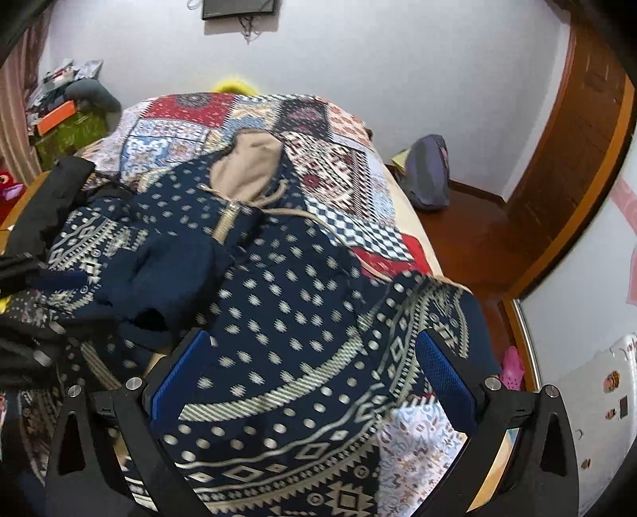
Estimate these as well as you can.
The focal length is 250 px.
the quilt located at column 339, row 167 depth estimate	19.1 in.
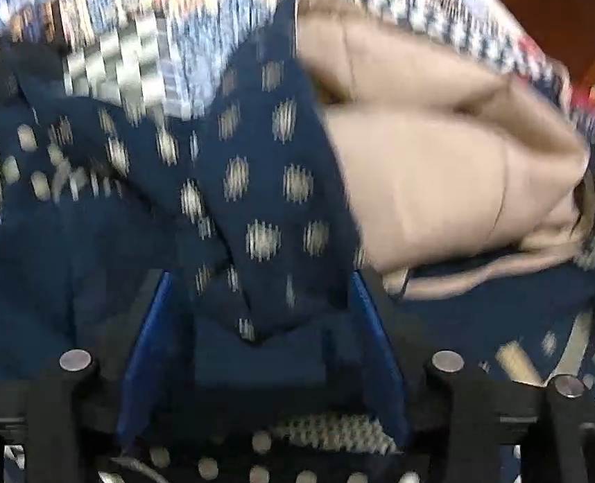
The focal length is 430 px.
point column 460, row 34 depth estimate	13.8 in.
